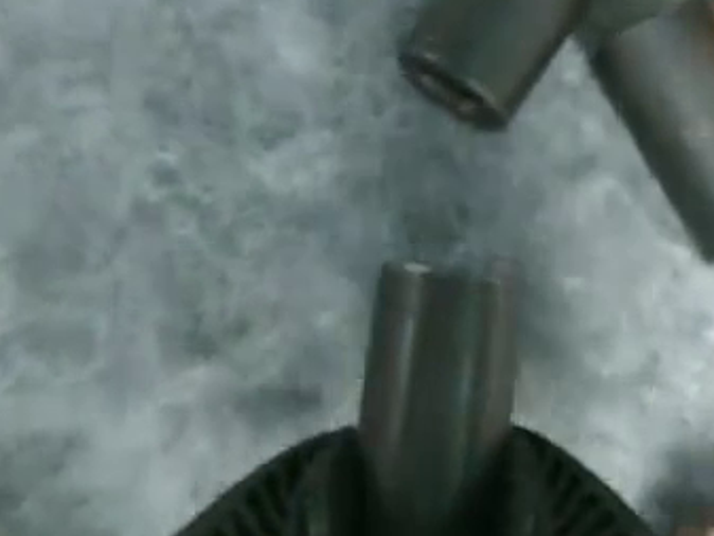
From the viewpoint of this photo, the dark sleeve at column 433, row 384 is 11.5 cm away.
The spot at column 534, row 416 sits 13.3 cm from the camera.
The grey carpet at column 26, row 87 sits 13.4 cm from the camera.
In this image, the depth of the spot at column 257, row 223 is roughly 13.4 cm.
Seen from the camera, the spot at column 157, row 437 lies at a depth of 13.3 cm.
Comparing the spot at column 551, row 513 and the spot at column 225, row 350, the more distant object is the spot at column 225, row 350.
